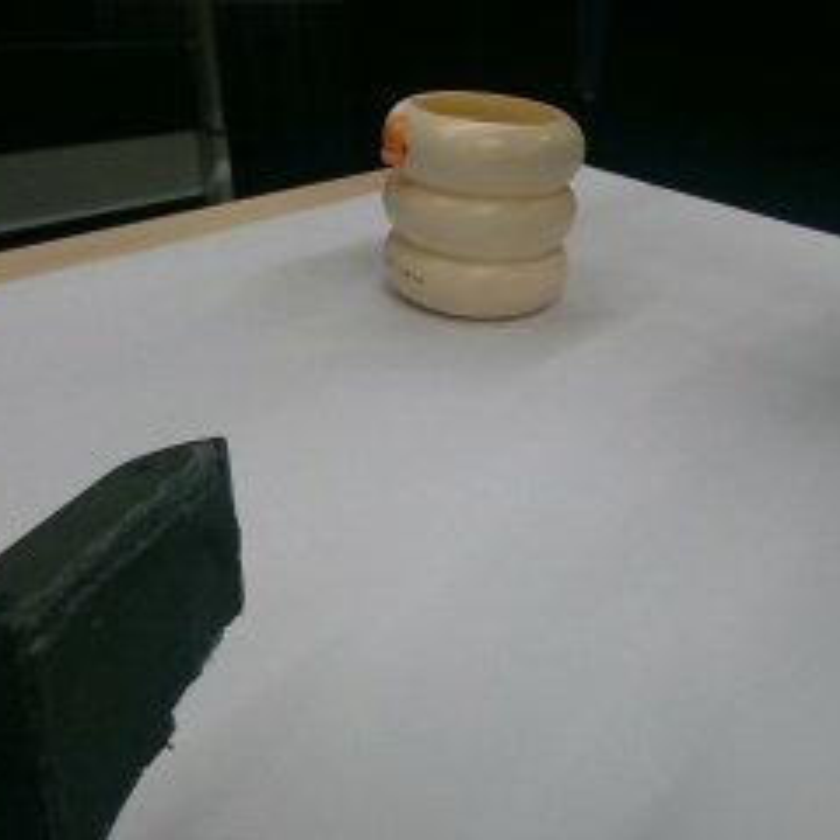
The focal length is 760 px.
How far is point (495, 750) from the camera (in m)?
0.20
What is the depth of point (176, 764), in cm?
18.2
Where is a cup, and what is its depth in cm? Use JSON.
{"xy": [481, 148], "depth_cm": 35.2}
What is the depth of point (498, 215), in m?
0.37
